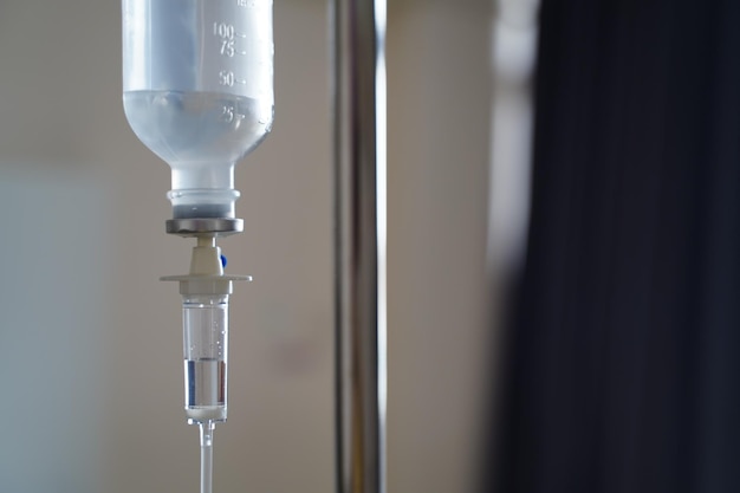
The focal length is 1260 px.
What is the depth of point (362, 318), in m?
0.35
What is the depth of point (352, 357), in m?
0.35
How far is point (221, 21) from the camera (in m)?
0.49
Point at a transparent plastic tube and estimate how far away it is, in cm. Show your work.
Pixel: (206, 357)
Edges: (205, 294), (205, 422)
Apparent size = 422 − 294 = 128 px
Real size ≈ 5.0 cm
Distance from the camera = focal length × real size ÷ apparent size = 1260 × 5.0 ÷ 128 = 49.2 cm
